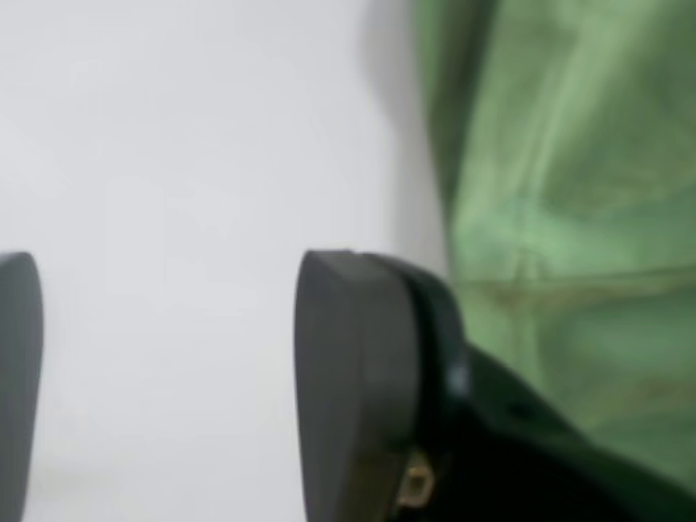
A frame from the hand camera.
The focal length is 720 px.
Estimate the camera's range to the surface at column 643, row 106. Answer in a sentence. I'd estimate 7.4in.
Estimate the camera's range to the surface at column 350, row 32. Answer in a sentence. I'd estimate 7.7in.
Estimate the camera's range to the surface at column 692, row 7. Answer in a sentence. I'd estimate 7.1in.
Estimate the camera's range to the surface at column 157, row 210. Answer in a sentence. I'd estimate 8.6in.
